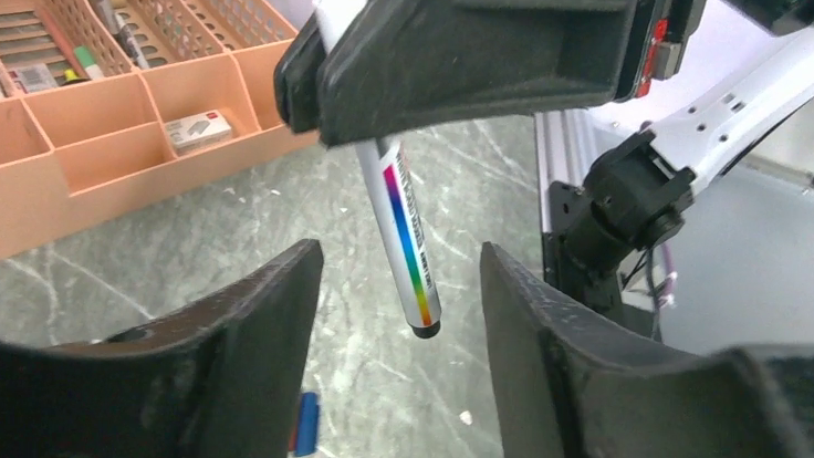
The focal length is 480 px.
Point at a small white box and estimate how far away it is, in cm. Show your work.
Position in the image: (201, 129)
Endpoints: (171, 140), (226, 120)
Apparent span = sqrt((226 - 171)^2 + (140 - 120)^2) = 59 px
Physical span ≈ 5.1 cm
Distance = focal length * physical span / apparent span = 480 * 5.1 / 59 = 41.5 cm
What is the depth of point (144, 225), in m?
0.40
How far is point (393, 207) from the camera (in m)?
0.10
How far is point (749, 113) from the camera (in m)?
0.37
